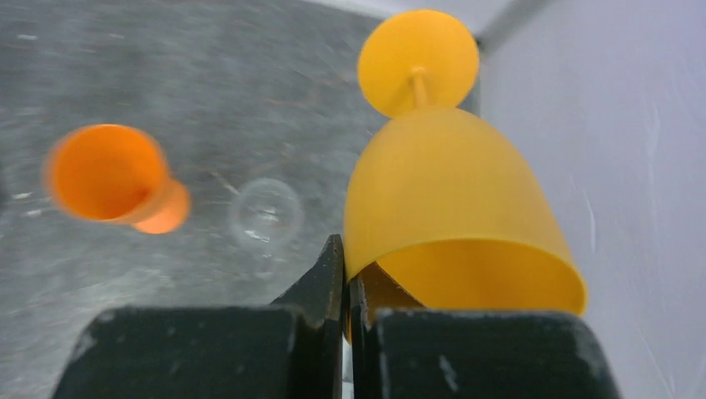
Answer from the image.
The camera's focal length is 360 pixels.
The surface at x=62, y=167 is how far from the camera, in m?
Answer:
0.292 m.
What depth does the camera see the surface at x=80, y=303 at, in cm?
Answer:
Maybe 41.1 cm.
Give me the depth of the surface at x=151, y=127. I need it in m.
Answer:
0.465 m or so.
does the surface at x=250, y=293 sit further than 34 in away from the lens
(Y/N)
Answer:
N.
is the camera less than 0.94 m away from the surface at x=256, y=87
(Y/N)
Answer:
Y.
